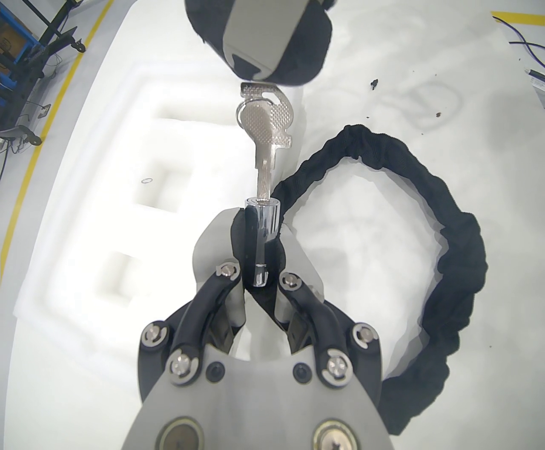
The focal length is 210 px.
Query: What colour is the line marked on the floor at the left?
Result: Yellow.
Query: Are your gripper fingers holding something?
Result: Yes, a metal cylinder.
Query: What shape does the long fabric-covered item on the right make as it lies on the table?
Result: A rounded loop.
Query: From the spot seen at <262, 200>, how far is point <404, 395>?
Result: 160 mm
